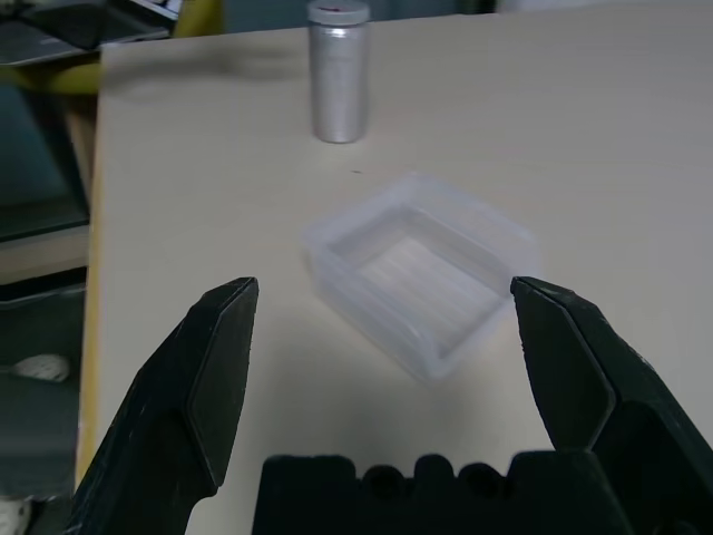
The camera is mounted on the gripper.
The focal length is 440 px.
Q1. What distance is the box @ [422, 268] from the camera at in cm?
A1. 29.7 centimetres

Q2. Next: point [172, 291] or point [481, 489], which is closer to the camera?
A2. Point [481, 489]

Q3. Give me the depth of point [578, 146]. Measure in cm.
A3. 46.1 centimetres

Q4. Order point [183, 367] and point [523, 443] by distance to the camera: which is closest?
A4. Point [183, 367]

Q5. What distance separates the box @ [422, 268] from point [481, 489] in cm?
A5. 23.9 centimetres

Q6. Check whether the distance from the camera to point [166, 456] exceeds 16 centimetres.
A6. No

